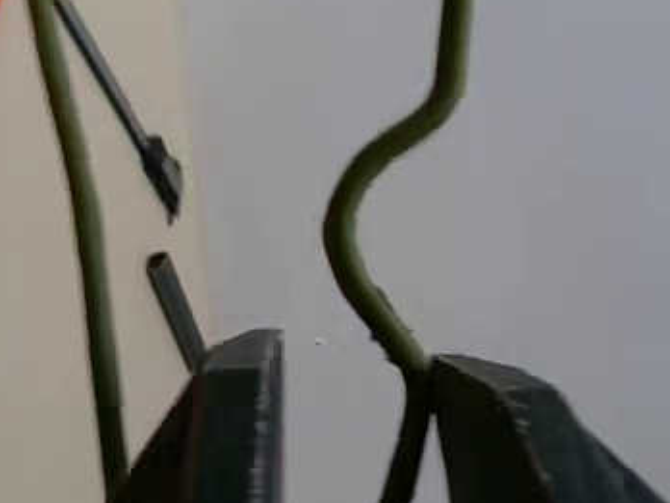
Question: closer one? the point at (x=0, y=51) / the point at (x=216, y=31)
Answer: point at (x=0, y=51)

Question: Does the point at (x=620, y=239) lie farther from the camera than the point at (x=509, y=465)? Yes or no?
Answer: Yes.

Question: Which of these is closer to the viewer: the point at (x=180, y=180) or the point at (x=33, y=448)?
Answer: point at (x=33, y=448)

